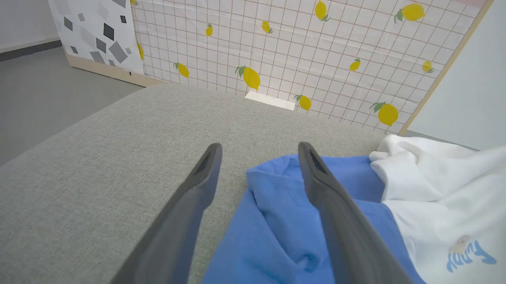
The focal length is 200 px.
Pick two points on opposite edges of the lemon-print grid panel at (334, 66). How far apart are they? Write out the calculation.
True size ≈ 120.9 cm
Edges: (142, 66), (445, 66)
Size in pixels = 445 - 142 = 303 px
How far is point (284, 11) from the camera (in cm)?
65.7
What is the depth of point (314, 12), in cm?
63.4
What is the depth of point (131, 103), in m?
0.300
